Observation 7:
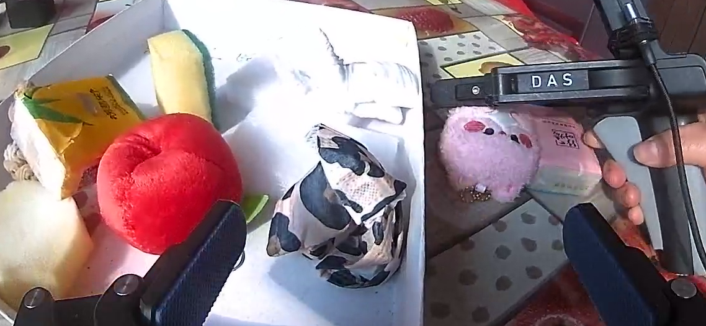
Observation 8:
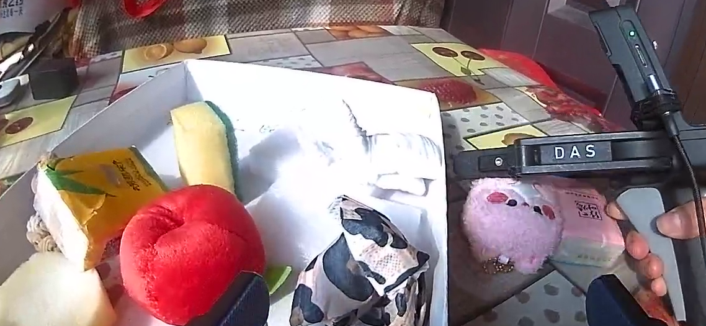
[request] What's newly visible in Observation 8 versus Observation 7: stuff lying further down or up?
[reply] Up.
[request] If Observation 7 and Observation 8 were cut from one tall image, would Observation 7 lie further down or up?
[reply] Down.
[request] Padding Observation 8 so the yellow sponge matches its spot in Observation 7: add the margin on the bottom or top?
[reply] Bottom.
